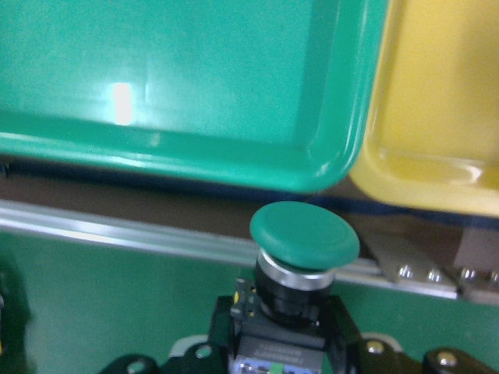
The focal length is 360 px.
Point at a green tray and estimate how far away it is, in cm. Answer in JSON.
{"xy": [235, 91], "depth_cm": 21.4}
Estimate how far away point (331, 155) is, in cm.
19.8
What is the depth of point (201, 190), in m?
0.237
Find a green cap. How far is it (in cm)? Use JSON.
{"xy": [304, 235], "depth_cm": 13.9}
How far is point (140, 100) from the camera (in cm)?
21.9
